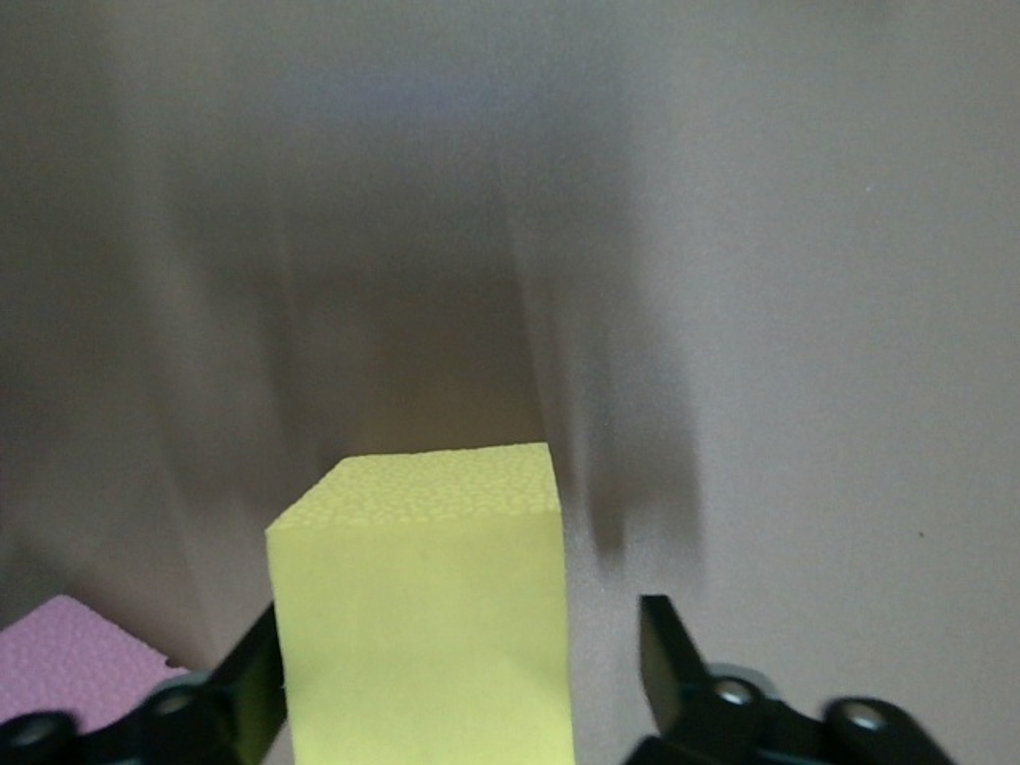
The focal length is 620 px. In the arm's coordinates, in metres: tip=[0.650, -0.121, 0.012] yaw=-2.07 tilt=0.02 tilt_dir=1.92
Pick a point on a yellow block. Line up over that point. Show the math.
Yellow block: at (423, 612)
Spot straight below the gripper: (472, 609)
Error right in the image ≈ -0.005 m
Error up in the image ≈ 0.024 m
Image right, in the arm's axes = (cos(yaw), sin(yaw)) = (cos(-2.07), sin(-2.07)) = (-0.479, -0.878)
Image up, in the arm's axes = (-sin(yaw), cos(yaw)) = (0.878, -0.479)
Move = error right × image right + error up × image up = -0.005 × (-0.479, -0.878) + 0.024 × (0.878, -0.479) = (0.023, -0.007) m
Target = tip + move = (0.650, -0.121) + (0.023, -0.007) = (0.673, -0.128) m
Distance to move = √(0.023² + (-0.007)²) = 0.024 m
Lined up already (within 0.02 m)? 0.024 ≥ 0.02, so no
